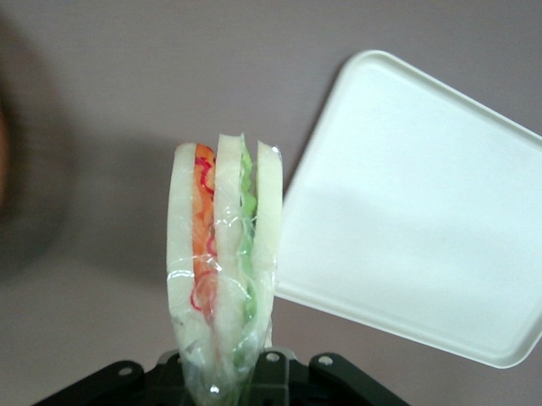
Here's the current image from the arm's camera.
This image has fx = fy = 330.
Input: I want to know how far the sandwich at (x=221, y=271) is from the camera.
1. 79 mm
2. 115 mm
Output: 2
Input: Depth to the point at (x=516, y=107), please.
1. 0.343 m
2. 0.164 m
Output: 1
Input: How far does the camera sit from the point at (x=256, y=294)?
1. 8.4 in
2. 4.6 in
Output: 2
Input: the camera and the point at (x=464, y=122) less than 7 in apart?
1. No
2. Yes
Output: 1
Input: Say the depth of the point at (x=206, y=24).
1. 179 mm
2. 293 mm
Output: 2
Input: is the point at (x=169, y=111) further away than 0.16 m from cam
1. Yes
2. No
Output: 1
